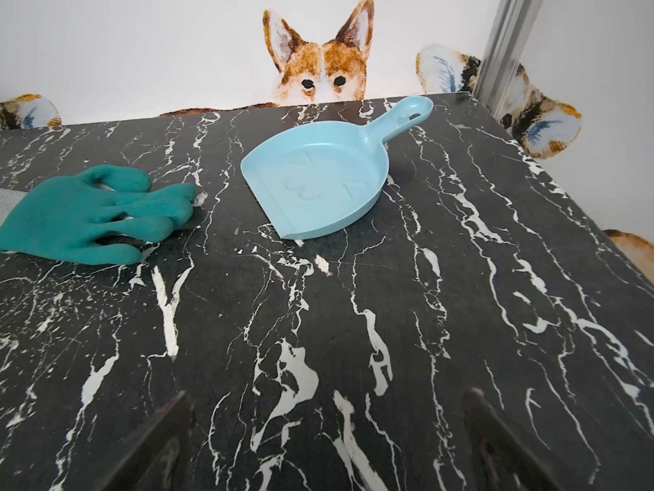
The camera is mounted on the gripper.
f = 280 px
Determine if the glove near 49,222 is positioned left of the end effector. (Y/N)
Y
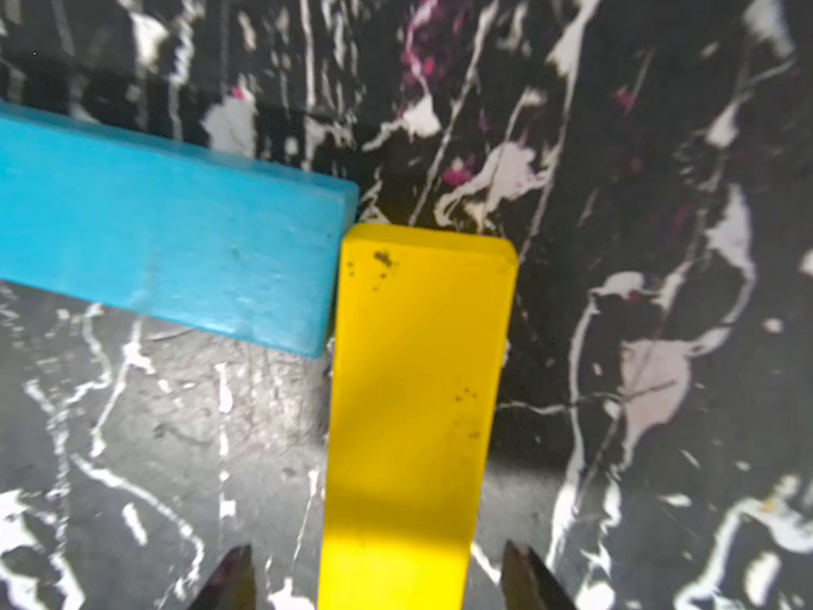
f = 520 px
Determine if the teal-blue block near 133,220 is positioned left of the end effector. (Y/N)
Y
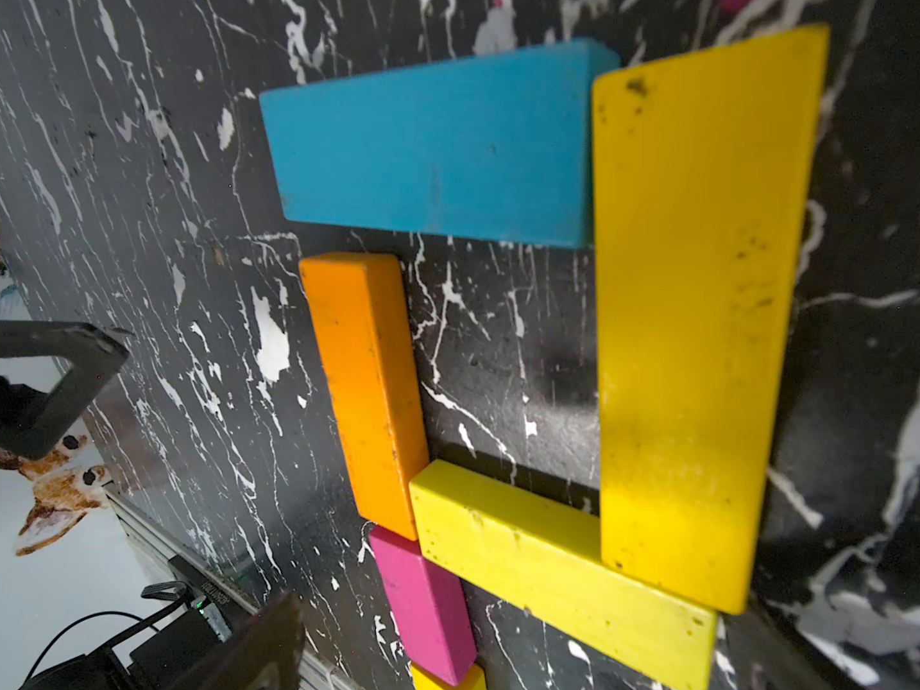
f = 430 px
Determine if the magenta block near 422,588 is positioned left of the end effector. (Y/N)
Y
